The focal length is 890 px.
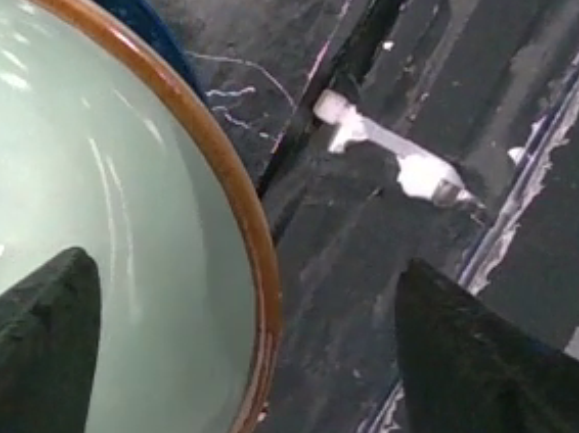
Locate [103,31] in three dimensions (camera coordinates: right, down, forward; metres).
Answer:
(-0.021, -0.021, 0.099)

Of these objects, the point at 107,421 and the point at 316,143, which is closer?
the point at 107,421

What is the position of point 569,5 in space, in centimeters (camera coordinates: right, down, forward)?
(8.0, -6.1, 25.2)

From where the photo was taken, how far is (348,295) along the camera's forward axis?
0.896ft

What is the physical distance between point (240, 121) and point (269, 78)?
1.4 centimetres

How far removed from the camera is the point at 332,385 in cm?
28.7

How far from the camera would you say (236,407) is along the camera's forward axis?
0.135m

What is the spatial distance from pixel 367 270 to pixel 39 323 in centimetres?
17.1

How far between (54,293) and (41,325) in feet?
0.034

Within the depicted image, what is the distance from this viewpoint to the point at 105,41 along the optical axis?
0.329 feet

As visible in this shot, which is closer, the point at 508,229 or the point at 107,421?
the point at 107,421

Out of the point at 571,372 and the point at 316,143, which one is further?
the point at 316,143

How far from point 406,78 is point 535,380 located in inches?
6.47

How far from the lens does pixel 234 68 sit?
22.6cm

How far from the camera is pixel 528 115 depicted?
26.4cm

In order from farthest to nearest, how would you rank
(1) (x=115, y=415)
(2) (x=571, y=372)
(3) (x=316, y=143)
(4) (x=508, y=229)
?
(4) (x=508, y=229)
(3) (x=316, y=143)
(1) (x=115, y=415)
(2) (x=571, y=372)

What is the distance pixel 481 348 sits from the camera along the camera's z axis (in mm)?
101

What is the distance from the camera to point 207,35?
220mm

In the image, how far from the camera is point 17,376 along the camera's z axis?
9.8 cm

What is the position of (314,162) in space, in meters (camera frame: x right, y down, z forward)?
(0.007, -0.015, 0.249)

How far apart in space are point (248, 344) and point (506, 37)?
155 mm

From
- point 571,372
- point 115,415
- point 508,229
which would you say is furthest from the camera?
point 508,229
